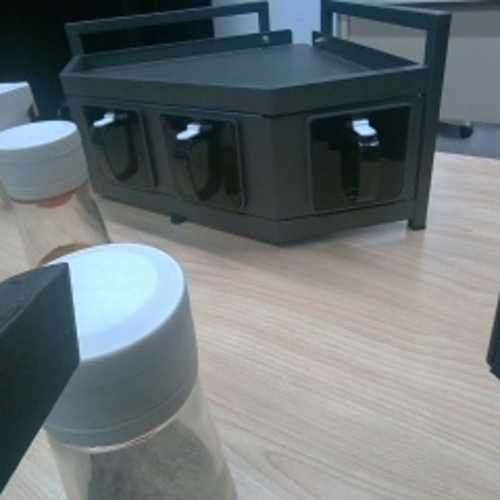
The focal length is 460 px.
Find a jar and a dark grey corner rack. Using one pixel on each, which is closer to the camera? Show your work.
Jar: pixel (36, 151), depth: about 30.1 cm
Dark grey corner rack: pixel (261, 136), depth: about 39.2 cm
Depths: 30.1 < 39.2
Closer to the camera: jar
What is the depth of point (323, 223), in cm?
43.8
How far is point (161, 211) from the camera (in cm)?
52.5
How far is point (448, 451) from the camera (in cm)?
25.3
